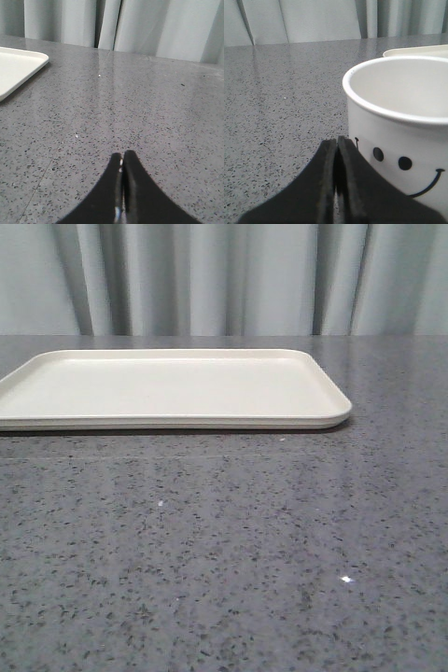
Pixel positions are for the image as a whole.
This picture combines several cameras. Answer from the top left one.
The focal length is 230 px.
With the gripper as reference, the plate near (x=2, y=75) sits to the left.
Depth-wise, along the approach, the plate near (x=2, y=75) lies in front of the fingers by 27 centimetres.
